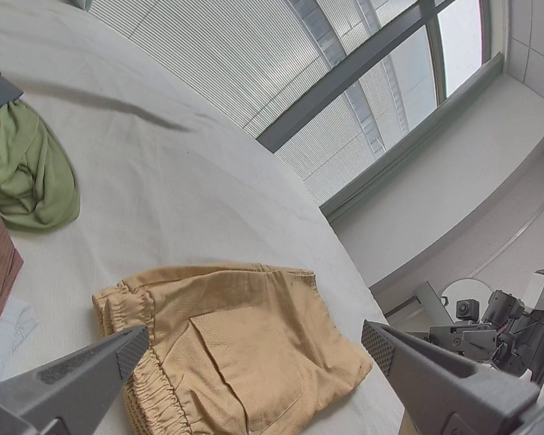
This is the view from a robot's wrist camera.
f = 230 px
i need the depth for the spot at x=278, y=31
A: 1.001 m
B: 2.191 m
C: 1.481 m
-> A: 1.001 m
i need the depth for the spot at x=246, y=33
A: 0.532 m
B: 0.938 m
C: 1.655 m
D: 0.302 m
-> B: 0.938 m
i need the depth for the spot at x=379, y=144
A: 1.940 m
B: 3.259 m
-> A: 1.940 m
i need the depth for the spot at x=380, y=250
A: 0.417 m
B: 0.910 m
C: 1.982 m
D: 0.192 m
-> C: 1.982 m
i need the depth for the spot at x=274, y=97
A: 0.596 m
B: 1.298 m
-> B: 1.298 m
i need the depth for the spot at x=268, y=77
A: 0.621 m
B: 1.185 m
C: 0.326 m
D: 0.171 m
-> B: 1.185 m
